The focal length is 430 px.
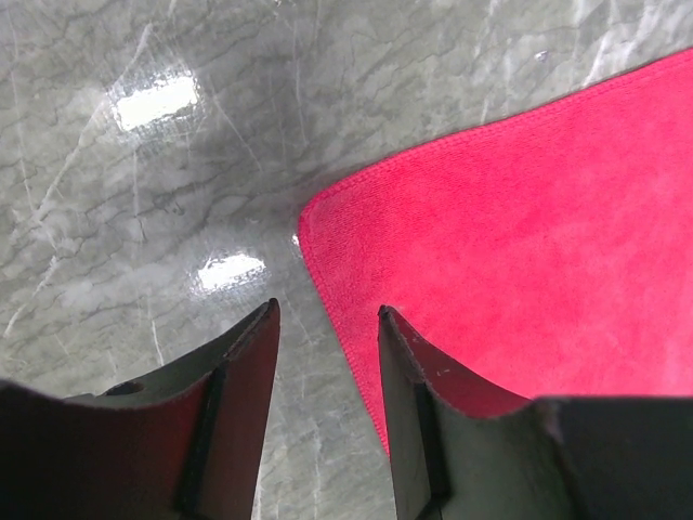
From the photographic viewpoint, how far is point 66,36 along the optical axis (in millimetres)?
157

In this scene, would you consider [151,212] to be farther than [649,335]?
No

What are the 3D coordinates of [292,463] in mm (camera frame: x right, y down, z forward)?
(-32, 125, 263)

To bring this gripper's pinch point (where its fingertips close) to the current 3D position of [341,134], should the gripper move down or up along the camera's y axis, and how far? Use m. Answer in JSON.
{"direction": "up", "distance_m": 0.077}

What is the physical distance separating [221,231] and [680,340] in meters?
0.33

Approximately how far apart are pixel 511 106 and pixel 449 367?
168mm

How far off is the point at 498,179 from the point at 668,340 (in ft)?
0.67

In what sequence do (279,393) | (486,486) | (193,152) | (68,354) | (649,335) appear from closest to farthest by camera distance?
(486,486)
(193,152)
(68,354)
(279,393)
(649,335)

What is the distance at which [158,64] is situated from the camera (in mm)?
167

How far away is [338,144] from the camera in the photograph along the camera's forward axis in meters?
0.20

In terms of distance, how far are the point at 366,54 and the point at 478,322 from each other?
160 millimetres

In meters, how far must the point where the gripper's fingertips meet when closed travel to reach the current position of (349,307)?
0.08

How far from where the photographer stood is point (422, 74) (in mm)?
194

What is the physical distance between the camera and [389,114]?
19.7 centimetres

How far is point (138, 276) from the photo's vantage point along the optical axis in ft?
0.65

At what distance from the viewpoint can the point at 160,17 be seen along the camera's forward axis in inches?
6.36

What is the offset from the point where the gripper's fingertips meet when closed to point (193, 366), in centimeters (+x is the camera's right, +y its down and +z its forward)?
(-2.6, 0.4, -6.2)

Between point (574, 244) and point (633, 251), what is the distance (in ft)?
0.15

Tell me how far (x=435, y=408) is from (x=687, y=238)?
29.3 centimetres

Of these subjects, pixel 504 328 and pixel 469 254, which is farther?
pixel 504 328

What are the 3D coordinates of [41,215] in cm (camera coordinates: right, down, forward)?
(-12.8, -2.0, 17.7)

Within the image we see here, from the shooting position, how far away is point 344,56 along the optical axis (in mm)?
183

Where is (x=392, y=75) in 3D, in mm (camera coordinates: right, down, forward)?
(21, -85, 191)

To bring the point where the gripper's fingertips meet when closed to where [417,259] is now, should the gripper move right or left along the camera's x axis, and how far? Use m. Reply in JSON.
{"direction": "right", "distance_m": 0.045}

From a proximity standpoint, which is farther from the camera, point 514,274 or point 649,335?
point 649,335

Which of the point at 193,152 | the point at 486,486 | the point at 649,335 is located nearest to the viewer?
the point at 486,486

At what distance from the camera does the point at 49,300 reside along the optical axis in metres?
0.19
